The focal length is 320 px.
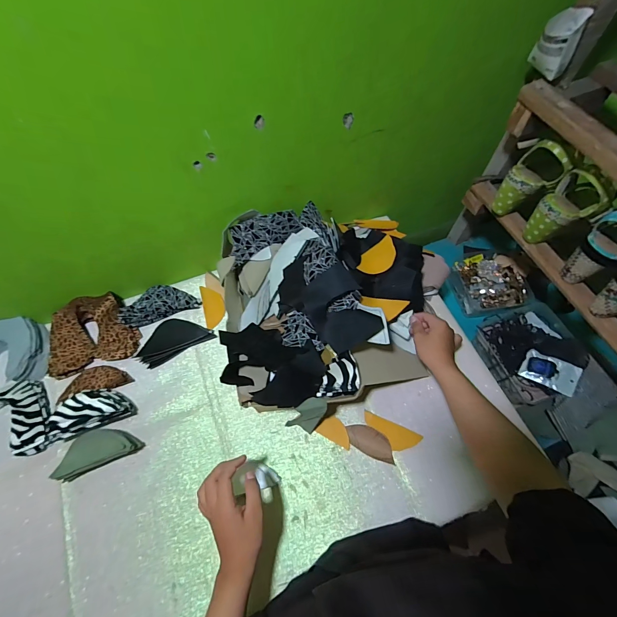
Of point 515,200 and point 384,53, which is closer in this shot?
point 384,53

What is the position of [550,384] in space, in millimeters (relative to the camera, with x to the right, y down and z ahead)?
(507, 159, 652)

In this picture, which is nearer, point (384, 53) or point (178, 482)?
point (384, 53)

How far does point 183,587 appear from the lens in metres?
0.474

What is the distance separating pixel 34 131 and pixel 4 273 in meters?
0.287

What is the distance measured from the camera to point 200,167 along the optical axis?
0.500m

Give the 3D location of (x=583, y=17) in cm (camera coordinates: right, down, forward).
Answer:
(38.9, -41.1, 43.8)

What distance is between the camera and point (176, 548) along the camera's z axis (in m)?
0.498

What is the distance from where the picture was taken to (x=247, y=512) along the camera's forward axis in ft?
1.337

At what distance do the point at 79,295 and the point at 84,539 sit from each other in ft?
1.386

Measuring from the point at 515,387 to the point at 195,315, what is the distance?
2.317ft

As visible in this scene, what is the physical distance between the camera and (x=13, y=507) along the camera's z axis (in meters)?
0.525

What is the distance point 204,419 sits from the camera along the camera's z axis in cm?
58.5

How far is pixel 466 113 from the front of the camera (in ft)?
1.886

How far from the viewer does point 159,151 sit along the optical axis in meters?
0.468

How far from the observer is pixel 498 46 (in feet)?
1.589

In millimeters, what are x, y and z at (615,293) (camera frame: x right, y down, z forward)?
(472, -23, 476)

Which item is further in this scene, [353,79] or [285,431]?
[285,431]

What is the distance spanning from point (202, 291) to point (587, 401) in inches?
33.63

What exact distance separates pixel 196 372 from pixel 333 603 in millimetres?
460

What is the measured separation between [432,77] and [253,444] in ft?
2.250
